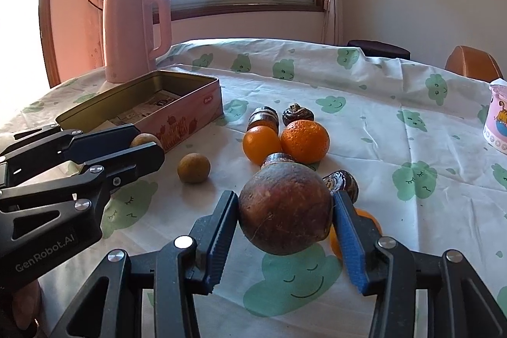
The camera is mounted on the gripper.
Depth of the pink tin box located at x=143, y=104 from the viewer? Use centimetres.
34.0 centimetres, roughly.
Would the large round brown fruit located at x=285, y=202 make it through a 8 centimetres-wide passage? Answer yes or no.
Yes.
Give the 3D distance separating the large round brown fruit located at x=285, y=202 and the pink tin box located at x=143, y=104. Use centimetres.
About 33.9 centimetres, straight-line.
